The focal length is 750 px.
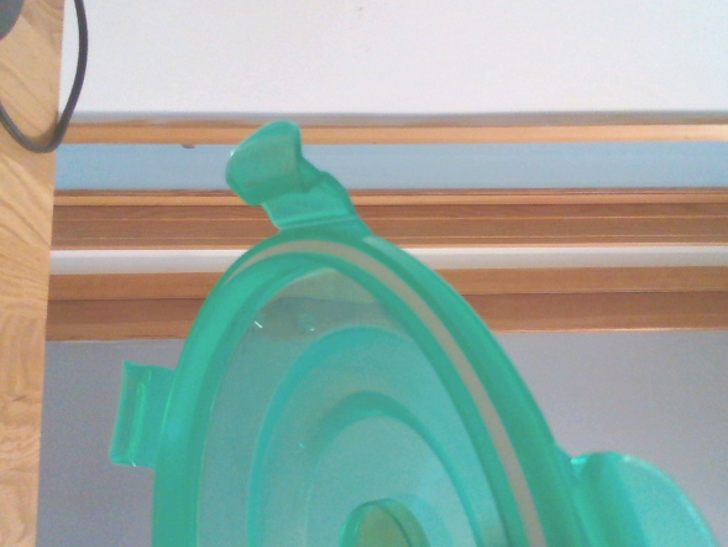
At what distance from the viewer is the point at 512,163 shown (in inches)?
57.26

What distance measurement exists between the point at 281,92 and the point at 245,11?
0.14 metres

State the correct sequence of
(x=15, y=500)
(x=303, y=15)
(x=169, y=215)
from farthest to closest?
(x=169, y=215) → (x=303, y=15) → (x=15, y=500)

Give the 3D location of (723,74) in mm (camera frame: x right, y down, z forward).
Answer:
(396, -219, 831)

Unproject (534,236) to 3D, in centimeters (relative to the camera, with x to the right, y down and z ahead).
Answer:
(38.5, -8.3, 169.5)

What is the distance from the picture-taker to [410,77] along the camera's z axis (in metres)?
0.81

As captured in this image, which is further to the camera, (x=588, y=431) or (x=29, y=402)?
(x=588, y=431)

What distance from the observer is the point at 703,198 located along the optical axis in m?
1.68

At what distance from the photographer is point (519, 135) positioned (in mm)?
927

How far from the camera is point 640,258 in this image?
180.8 cm

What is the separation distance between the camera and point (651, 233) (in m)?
1.70

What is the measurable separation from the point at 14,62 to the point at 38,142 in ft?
0.20

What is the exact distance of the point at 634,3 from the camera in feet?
2.32

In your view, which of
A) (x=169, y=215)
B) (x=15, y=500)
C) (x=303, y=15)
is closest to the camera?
(x=15, y=500)

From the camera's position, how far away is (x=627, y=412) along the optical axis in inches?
73.40

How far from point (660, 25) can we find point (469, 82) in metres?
0.20

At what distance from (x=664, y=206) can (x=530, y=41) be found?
3.548 feet

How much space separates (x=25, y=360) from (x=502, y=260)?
1.38 meters

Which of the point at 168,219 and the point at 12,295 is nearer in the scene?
the point at 12,295

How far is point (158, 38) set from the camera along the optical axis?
2.396 feet

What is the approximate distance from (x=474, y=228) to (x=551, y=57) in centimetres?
91.9

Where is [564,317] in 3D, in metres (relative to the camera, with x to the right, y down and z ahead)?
(0.492, 0.108, 1.850)

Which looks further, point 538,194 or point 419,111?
point 538,194
